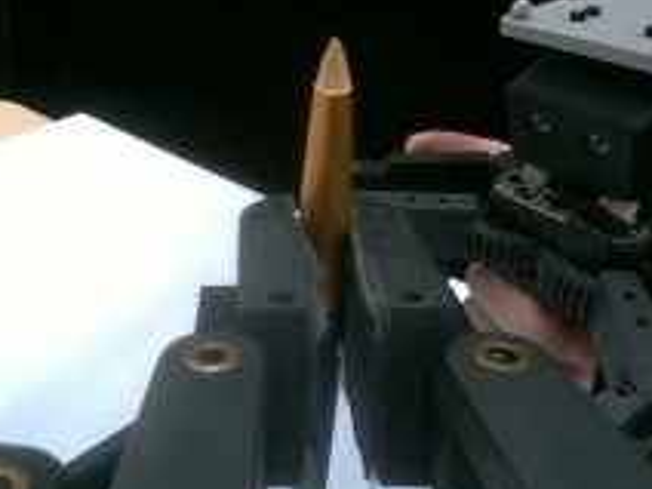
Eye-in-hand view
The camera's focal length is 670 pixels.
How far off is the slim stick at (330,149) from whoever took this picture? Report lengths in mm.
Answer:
91 millimeters
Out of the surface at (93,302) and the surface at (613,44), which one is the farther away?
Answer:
The surface at (93,302)
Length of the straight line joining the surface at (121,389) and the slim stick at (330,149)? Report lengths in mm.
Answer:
279 millimeters
